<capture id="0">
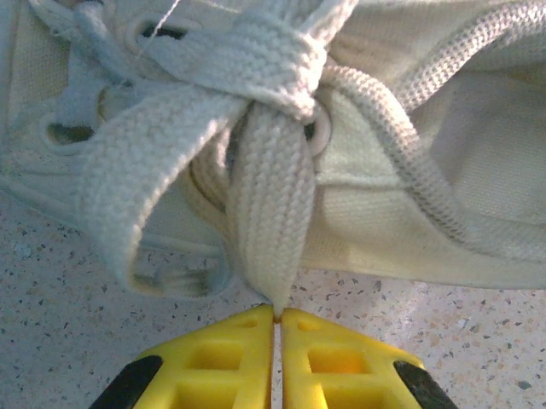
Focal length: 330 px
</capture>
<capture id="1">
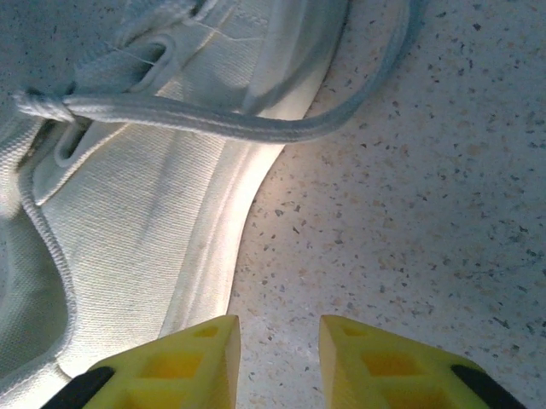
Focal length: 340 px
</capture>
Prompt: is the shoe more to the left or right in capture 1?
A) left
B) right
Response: A)

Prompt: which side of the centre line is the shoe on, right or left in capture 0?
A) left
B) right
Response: B)

